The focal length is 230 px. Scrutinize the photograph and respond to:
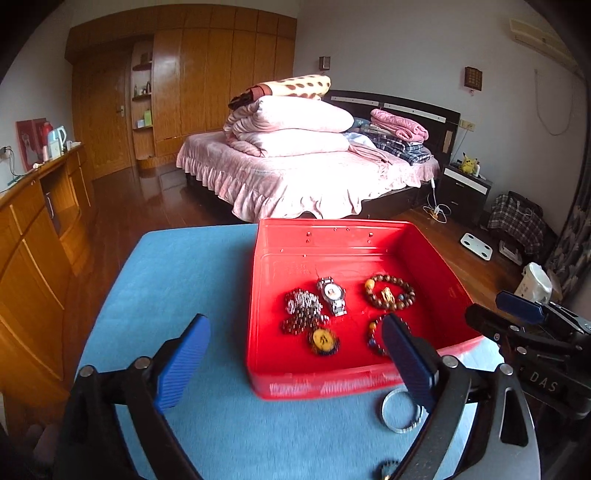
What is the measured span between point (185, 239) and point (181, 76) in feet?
10.445

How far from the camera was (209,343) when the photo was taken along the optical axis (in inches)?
8.96

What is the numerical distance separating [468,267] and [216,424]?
163.8 cm

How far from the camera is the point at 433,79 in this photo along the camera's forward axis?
1.568 m

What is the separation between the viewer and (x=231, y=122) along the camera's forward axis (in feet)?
3.788

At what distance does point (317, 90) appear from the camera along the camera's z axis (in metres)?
1.024

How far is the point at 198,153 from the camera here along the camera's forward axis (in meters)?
1.561

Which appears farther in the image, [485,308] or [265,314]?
[265,314]

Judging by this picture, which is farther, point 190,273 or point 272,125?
point 272,125

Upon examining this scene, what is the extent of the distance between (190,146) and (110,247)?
1.111 metres

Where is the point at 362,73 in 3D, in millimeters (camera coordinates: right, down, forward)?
(861, -2304, 2175)

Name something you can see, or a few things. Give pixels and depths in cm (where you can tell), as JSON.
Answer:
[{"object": "wooden cabinet", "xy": [33, 236]}, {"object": "silver bangle", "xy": [401, 410]}, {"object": "blue table", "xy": [177, 281], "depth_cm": 30.0}, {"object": "silver watch", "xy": [331, 295], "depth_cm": 27.6}, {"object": "red tray", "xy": [440, 260], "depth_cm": 26.9}, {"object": "gold pendant", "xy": [323, 339], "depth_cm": 23.6}]

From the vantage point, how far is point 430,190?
182.7 cm

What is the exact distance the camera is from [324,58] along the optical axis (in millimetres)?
2394

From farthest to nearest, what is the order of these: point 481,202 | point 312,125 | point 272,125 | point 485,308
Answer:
point 481,202, point 312,125, point 272,125, point 485,308

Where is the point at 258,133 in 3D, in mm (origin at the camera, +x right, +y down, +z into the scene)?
(-190, -597, 1023)

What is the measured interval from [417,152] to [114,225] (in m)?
2.495

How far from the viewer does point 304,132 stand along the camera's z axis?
107.8cm
